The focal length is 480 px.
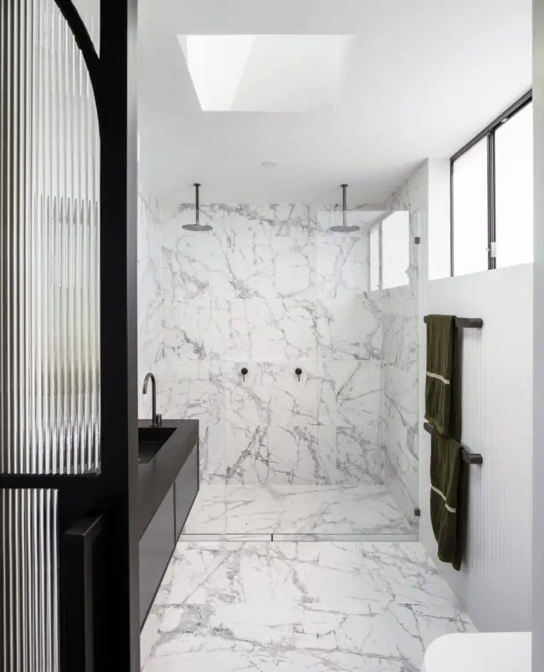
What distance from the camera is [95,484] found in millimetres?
789

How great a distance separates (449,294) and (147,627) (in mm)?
2183

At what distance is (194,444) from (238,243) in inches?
64.8

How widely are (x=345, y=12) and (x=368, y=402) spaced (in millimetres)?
2393

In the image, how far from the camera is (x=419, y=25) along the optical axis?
5.08 feet

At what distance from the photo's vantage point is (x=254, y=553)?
2.89 meters

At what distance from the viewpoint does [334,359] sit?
3.41 meters

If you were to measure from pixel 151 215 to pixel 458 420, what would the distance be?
243 cm

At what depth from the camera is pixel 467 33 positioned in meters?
1.59

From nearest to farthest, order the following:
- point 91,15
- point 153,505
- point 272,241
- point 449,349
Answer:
point 91,15 → point 153,505 → point 449,349 → point 272,241

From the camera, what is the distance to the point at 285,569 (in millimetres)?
2707

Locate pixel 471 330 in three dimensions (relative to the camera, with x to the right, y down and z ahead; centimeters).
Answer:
(93, -3, 224)

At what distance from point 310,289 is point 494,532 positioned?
194cm

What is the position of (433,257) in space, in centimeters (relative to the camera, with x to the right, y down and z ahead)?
(97, -47, 287)

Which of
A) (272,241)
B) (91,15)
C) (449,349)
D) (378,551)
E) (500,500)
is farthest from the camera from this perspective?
(272,241)

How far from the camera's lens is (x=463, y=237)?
2.75 metres

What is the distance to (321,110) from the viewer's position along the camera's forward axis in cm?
220

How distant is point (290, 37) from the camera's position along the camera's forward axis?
2.26 metres

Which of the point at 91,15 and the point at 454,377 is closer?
the point at 91,15

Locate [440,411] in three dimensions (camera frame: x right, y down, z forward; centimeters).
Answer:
(85, 38, 242)

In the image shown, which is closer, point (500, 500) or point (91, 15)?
point (91, 15)

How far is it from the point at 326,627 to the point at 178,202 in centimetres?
288

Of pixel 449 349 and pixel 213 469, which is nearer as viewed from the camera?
pixel 449 349
